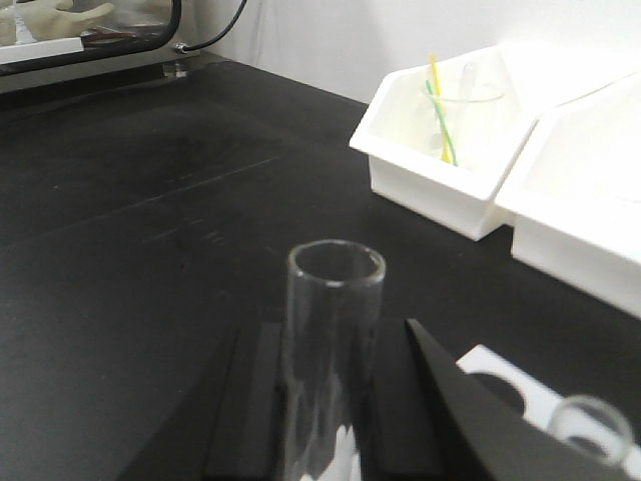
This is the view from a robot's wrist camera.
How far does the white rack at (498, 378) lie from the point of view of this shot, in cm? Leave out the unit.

32.7

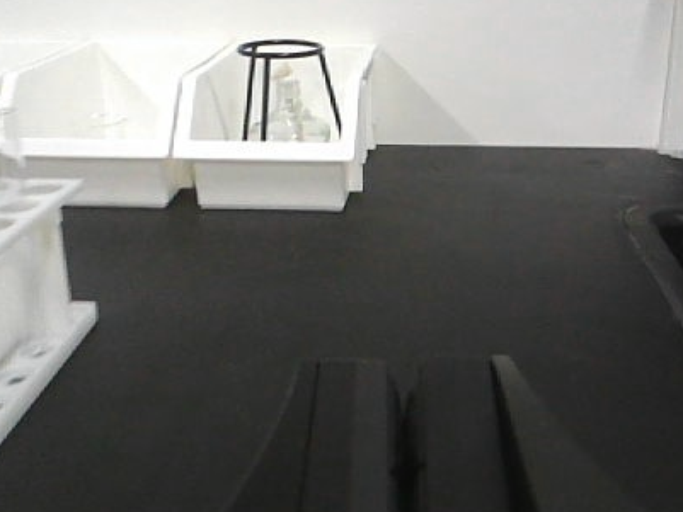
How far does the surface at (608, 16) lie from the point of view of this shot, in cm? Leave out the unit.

85.9

